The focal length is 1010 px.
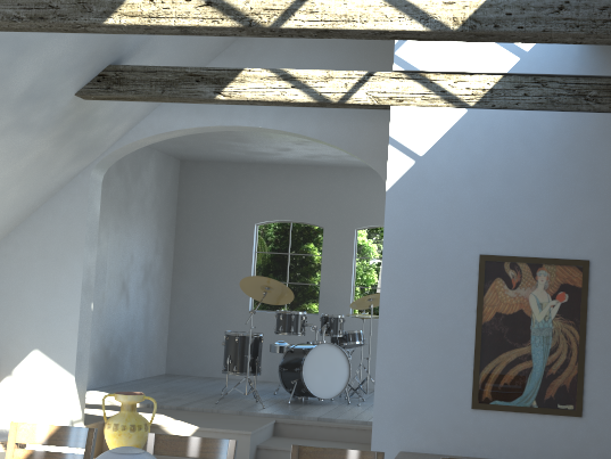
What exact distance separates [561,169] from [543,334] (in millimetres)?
1124

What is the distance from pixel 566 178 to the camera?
6744 millimetres

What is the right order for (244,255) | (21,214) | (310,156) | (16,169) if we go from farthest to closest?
(244,255) > (310,156) > (21,214) > (16,169)

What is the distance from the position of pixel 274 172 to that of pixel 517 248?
734cm

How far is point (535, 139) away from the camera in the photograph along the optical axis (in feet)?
22.3

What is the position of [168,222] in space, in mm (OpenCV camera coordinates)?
(-1839, -91, 13800)

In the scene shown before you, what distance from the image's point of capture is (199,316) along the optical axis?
45.6 ft

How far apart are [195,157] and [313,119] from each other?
547 centimetres

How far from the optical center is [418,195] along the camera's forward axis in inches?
273

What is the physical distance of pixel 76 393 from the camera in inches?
345

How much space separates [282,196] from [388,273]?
273 inches

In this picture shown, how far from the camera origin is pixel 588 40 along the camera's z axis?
495 centimetres

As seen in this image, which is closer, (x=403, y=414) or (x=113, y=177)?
(x=403, y=414)

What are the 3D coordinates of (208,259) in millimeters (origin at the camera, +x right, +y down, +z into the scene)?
(-1317, 406, 13932)

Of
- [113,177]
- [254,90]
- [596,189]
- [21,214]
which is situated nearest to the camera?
[596,189]

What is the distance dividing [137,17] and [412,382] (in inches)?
121

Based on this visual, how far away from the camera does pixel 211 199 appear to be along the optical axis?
13990 millimetres

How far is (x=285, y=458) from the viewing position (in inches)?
366

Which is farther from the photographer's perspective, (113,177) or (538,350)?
(113,177)

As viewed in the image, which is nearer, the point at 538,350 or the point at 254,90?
the point at 538,350

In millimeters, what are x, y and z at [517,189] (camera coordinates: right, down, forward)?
(1443, -272, 6808)

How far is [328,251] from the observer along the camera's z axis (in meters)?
13.6

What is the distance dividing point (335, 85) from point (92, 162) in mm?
2675
